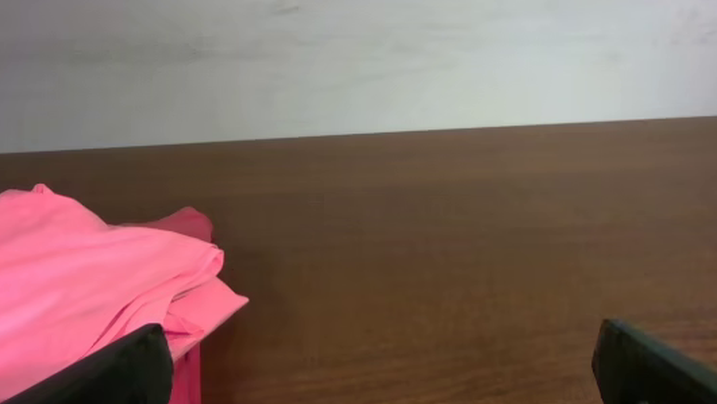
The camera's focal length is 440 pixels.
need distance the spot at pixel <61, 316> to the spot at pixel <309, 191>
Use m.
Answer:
0.277 metres
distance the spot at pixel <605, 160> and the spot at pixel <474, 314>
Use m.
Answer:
0.333 metres
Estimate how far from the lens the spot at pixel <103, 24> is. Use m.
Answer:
0.539 metres
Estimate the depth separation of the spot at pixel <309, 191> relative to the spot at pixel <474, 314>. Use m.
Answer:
0.166 metres
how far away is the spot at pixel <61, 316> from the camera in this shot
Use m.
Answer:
0.247 metres
